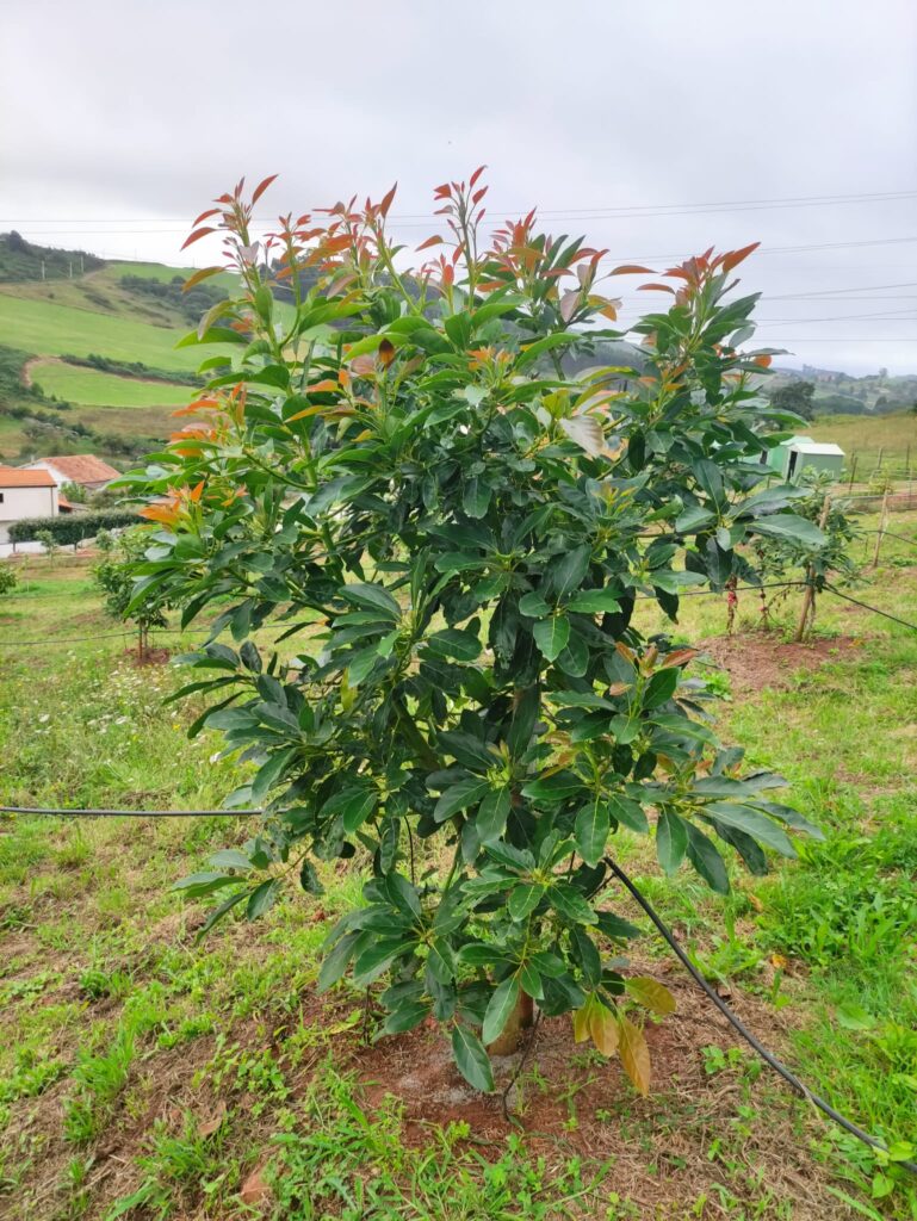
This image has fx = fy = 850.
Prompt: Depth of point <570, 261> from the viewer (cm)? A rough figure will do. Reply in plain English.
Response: Along the camera's viewing axis, point <570, 261> is 192 cm out.

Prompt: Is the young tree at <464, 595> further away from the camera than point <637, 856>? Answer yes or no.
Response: no

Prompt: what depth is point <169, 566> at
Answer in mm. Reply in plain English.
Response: The distance from the camera to point <169, 566> is 1887 mm.

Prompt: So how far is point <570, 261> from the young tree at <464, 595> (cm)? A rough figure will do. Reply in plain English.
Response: The actual distance between point <570, 261> and the young tree at <464, 595> is close to 79 cm.

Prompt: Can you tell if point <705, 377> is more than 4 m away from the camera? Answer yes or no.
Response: no

